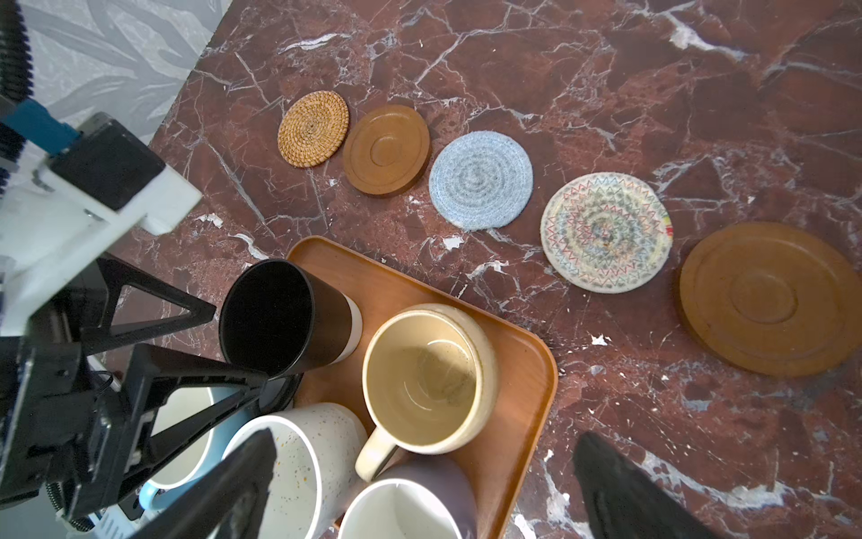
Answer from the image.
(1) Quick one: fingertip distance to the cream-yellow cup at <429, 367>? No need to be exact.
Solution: 20 cm
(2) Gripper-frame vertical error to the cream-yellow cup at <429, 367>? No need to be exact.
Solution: 12 cm down
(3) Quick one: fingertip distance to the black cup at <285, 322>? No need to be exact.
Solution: 24 cm
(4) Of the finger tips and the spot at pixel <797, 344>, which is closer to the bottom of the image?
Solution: the finger tips
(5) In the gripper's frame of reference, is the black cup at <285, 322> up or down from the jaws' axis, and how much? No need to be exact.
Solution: 9 cm down
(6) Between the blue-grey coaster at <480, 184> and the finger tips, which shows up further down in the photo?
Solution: the finger tips
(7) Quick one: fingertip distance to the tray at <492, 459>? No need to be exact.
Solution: 20 cm
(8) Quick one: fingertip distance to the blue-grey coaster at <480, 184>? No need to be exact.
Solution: 27 cm
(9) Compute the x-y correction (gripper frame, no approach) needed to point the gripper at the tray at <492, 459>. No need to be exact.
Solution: 6 cm right, then 16 cm down
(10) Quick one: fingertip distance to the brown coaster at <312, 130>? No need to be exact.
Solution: 41 cm
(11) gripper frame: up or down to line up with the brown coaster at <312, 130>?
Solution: up
